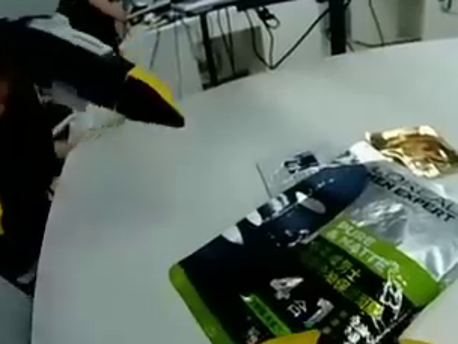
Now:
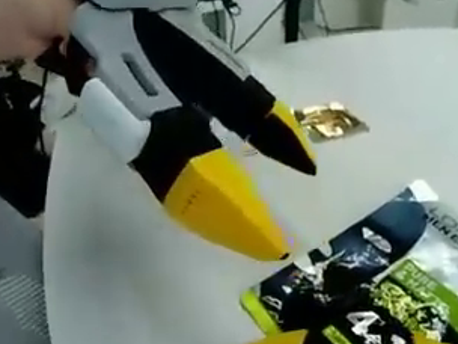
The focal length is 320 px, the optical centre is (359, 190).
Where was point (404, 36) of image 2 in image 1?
out of view
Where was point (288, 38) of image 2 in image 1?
[334, 50]
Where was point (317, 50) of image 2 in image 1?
[374, 61]
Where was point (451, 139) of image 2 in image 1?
out of view
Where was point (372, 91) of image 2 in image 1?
[457, 109]
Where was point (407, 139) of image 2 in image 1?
out of view
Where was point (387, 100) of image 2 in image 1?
out of view
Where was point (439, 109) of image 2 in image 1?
out of view
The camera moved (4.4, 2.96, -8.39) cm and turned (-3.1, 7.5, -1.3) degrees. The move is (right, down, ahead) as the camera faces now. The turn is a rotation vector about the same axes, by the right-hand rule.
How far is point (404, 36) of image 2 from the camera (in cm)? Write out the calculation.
In image 1: out of view, so can't triangulate
Estimated depth ≈ 67.0 cm
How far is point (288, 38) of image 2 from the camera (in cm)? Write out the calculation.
In image 1: (334, 50)
Lens distortion: too large to triangulate
Estimated depth ≈ 73.0 cm
